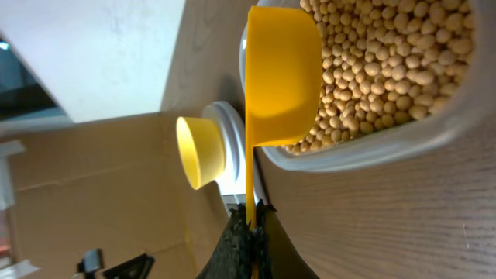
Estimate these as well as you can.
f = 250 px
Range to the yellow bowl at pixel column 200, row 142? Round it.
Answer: 14 inches
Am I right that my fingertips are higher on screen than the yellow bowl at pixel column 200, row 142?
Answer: No
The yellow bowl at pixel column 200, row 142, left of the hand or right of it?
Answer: Left
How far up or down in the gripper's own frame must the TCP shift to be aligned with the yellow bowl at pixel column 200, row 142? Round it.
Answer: Down: 3 inches
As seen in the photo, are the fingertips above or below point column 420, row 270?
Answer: Above
